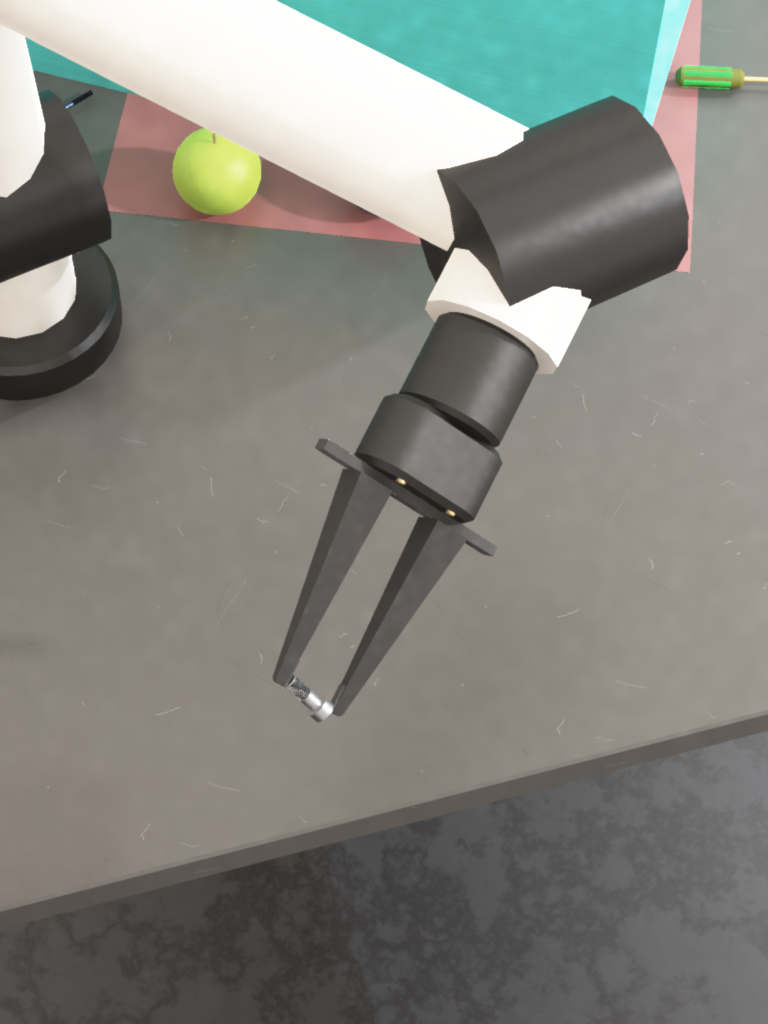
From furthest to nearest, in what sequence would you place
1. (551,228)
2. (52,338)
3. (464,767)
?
(52,338) > (464,767) > (551,228)

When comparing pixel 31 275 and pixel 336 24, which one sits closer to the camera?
pixel 31 275

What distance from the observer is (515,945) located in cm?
177.9

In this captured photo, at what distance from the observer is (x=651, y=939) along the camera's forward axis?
1785 millimetres

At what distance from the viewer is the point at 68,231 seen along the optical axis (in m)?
1.17

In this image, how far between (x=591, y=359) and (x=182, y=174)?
30.3cm

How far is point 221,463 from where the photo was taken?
48.85 inches

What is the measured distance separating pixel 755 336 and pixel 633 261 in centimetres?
33.2

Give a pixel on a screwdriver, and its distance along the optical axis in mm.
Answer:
(713, 77), 1412 mm

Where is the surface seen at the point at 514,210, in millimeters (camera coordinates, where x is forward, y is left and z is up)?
(962, -65, 149)

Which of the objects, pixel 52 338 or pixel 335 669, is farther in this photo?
pixel 52 338

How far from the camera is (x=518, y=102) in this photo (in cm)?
130.1

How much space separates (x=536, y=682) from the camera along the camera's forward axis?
1.16m

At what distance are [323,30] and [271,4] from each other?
0.03 meters

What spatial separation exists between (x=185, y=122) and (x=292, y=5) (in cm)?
14.6

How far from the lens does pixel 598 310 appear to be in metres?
1.31

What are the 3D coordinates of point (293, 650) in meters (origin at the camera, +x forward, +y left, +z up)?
(0.964, 0.045, -0.069)

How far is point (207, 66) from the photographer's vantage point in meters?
0.99
